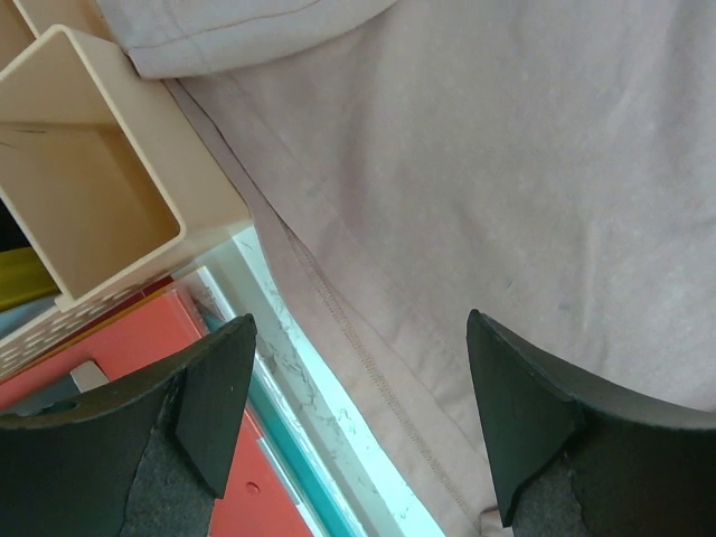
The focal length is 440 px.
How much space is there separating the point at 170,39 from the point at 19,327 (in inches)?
5.61

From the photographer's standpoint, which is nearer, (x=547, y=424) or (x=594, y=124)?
(x=547, y=424)

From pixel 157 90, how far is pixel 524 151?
0.551 ft

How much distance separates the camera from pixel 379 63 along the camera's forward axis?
0.215 metres

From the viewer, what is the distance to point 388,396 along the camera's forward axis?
25.7 cm

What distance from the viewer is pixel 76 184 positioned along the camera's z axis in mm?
201

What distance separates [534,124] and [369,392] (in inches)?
6.65

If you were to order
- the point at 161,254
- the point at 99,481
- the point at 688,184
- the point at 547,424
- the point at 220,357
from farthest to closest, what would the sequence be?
the point at 688,184
the point at 161,254
the point at 220,357
the point at 547,424
the point at 99,481

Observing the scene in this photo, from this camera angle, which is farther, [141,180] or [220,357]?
[141,180]

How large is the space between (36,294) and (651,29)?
0.940 ft

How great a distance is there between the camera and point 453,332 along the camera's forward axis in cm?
24.1

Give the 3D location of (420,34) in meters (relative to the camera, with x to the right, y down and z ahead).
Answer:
(0.027, -0.113, 0.208)

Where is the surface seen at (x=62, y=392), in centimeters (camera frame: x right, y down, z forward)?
(-16.8, 6.8, 24.1)

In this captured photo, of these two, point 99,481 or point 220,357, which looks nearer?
point 99,481

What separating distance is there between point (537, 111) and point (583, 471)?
0.180 m

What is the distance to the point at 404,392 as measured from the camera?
254 millimetres

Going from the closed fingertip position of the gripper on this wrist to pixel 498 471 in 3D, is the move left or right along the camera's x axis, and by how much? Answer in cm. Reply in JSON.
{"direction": "right", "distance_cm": 3.7}

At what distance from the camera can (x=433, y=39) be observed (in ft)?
0.682

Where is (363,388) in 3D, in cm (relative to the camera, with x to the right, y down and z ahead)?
(-0.1, 7.0, 25.9)

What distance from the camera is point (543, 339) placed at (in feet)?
0.762

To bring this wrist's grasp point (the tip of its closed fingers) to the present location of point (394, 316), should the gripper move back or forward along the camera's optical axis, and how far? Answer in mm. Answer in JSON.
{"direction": "forward", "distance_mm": 95}

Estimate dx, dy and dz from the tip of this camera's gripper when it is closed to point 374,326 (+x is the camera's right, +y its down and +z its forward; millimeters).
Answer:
(7, 13, 99)

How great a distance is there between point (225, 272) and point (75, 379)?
0.098 meters

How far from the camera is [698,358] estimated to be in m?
0.220

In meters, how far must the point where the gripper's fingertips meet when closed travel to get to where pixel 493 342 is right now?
0.048

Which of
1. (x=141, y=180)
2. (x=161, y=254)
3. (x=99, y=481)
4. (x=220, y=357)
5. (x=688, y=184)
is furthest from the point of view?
(x=141, y=180)

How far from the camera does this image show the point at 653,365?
0.225 meters
